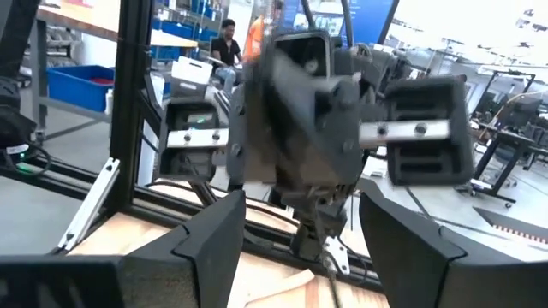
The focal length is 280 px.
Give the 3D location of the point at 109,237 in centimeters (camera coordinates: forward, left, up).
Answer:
(45.5, 27.8, -13.6)

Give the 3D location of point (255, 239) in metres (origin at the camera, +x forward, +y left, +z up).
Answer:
(0.524, 0.042, -0.158)

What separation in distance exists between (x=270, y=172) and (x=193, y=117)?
0.081 metres

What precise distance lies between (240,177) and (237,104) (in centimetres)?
4.2

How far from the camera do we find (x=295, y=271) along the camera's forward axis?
50.1cm

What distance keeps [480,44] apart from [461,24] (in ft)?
1.468

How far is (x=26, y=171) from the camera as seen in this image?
20.51 inches

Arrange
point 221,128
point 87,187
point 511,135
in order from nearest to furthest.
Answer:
1. point 221,128
2. point 87,187
3. point 511,135

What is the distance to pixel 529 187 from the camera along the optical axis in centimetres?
448.5

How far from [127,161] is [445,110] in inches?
18.98

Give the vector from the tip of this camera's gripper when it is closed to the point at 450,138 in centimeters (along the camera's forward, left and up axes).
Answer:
(4.1, -8.4, 2.8)

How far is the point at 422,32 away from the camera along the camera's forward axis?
15.398 ft

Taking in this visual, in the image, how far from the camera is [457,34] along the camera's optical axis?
4.581 m

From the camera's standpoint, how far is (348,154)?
0.148 metres

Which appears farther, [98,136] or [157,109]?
[98,136]

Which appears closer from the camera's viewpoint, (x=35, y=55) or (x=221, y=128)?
(x=221, y=128)

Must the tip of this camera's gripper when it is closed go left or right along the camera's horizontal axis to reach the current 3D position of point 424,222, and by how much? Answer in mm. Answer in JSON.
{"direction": "right", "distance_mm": 30}

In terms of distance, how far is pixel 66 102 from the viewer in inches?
83.09

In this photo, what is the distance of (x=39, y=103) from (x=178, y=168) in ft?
8.488

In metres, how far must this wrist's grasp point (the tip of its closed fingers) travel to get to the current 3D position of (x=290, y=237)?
0.461

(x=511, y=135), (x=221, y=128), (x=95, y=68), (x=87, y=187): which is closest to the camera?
(x=221, y=128)

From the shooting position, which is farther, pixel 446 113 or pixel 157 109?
pixel 157 109

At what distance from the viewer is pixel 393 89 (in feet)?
0.546

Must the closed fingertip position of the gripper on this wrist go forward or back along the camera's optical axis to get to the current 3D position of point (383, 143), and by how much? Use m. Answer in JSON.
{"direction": "forward", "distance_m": 0.052}

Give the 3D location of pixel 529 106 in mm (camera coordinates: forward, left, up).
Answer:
(3733, -3418, 663)

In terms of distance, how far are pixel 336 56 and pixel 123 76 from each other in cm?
36.1

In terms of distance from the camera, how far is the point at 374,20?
0.775 metres
